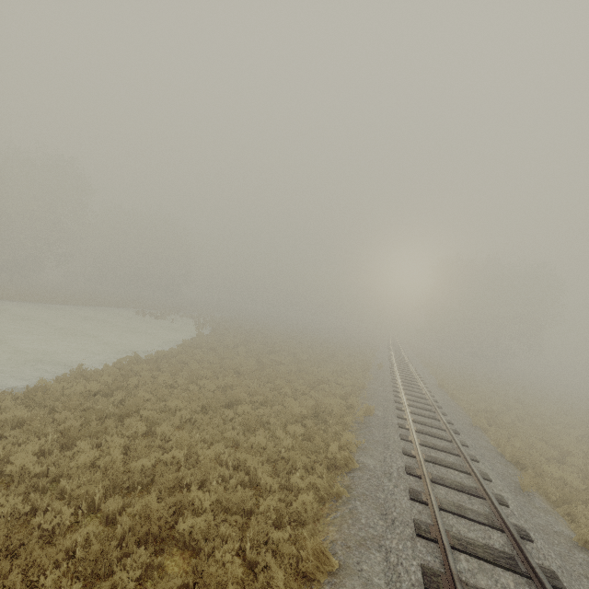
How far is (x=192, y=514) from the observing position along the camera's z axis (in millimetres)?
5941

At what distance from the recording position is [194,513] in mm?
5961

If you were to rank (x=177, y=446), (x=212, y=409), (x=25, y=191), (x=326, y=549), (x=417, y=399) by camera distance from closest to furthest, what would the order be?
(x=326, y=549) < (x=177, y=446) < (x=212, y=409) < (x=417, y=399) < (x=25, y=191)

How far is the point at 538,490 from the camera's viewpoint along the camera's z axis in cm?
948

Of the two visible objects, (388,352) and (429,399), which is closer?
(429,399)

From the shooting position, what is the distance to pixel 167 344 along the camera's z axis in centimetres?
2256

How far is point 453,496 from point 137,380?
11.3m

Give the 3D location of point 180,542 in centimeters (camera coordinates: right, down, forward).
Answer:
(-205, 448, 532)

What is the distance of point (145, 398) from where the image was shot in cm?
1062

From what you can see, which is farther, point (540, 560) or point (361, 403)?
point (361, 403)

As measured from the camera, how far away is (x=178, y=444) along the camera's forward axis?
7.99 m

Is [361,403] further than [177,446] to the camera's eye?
Yes

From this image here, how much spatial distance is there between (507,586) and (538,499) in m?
5.10

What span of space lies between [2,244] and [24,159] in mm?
10749

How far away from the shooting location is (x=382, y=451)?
9.67 m

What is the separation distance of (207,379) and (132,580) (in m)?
10.2

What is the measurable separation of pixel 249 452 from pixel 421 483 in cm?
472

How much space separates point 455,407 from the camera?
17.2m

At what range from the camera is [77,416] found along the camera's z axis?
27.9 feet

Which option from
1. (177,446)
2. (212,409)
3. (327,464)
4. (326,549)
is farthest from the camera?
(212,409)
